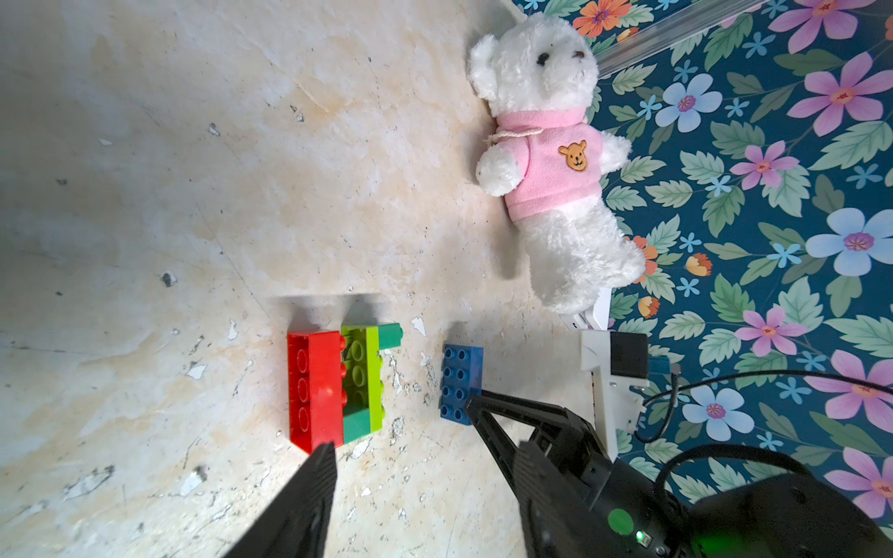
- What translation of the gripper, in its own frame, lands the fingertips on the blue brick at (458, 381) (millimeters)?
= right 25, down 116, forward 151
